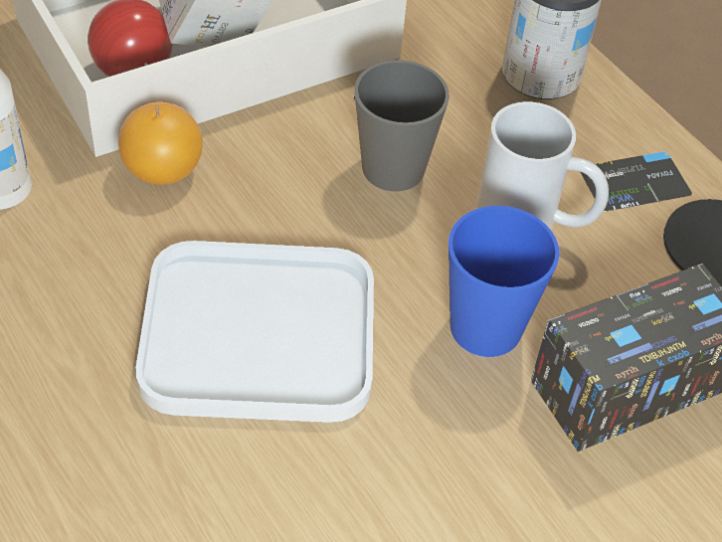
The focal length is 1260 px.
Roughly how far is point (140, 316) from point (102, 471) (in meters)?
0.14

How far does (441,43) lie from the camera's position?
119.4cm

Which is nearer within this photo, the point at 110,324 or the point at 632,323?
the point at 632,323

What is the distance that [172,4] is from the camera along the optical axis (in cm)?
108.7

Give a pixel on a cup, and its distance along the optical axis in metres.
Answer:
(398, 100), 1.066 metres

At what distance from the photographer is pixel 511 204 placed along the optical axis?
0.99 metres

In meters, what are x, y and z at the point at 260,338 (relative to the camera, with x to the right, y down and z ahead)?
(-0.077, 0.051, 0.959)

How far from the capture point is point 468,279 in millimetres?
890

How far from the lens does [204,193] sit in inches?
41.53

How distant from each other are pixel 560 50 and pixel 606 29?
60.74 inches

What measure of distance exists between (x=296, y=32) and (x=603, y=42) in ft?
5.20

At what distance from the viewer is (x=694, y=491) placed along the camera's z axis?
0.90 meters

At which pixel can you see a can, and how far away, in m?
[550,37], 1.092 m

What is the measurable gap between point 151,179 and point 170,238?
0.05 m

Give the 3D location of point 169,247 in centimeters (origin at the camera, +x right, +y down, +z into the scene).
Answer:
(-15.1, -1.9, 99.5)

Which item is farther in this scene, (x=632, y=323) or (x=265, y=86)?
(x=265, y=86)

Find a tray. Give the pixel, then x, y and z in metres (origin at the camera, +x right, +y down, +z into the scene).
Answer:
(258, 332), at (-0.079, 0.047, 0.963)

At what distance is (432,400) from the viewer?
93.6cm

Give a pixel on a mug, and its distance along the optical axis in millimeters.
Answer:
(535, 176), 963 millimeters

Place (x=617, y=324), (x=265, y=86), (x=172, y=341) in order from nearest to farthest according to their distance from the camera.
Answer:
(x=617, y=324), (x=172, y=341), (x=265, y=86)

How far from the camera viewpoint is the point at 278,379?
937mm
